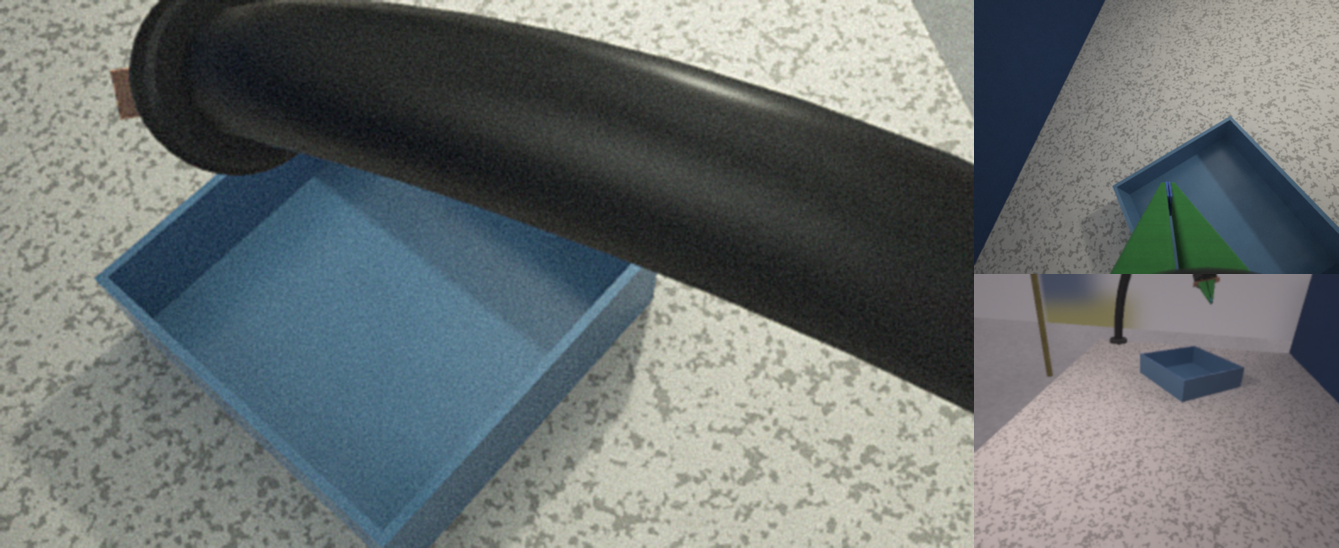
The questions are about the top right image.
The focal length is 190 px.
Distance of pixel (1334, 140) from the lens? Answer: 37.7 cm
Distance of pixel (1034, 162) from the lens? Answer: 51.1 cm
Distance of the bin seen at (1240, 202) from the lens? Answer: 35.9 cm
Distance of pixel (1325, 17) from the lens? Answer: 52.9 cm
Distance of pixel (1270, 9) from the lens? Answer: 59.3 cm
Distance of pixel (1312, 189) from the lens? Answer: 34.6 cm
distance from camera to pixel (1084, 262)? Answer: 37.1 cm
